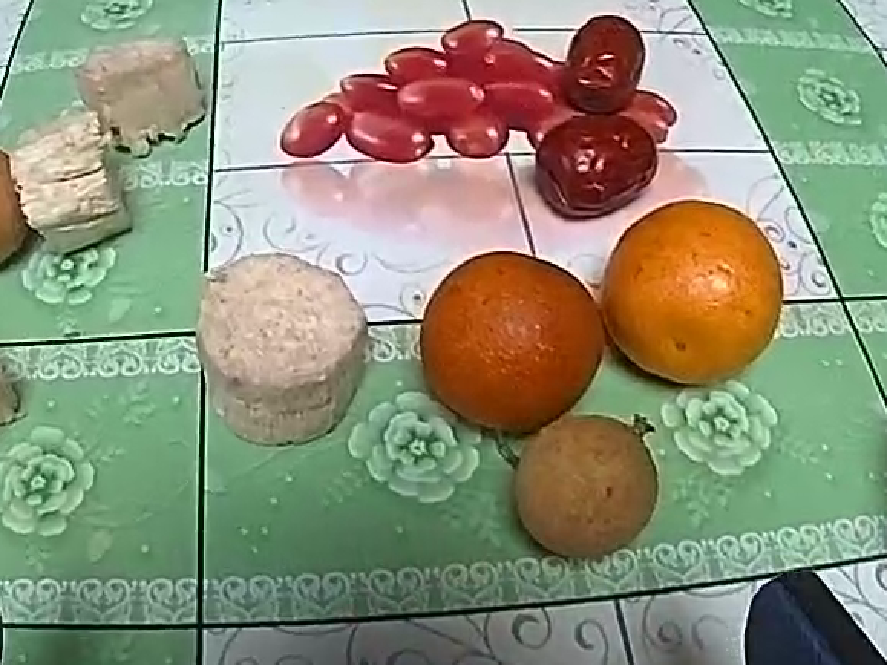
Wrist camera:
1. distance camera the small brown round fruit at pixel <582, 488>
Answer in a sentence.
From the viewpoint of this photo, the small brown round fruit at pixel <582, 488> is 141 mm away.
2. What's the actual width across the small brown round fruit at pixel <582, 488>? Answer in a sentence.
The real width of the small brown round fruit at pixel <582, 488> is roughly 22 mm.
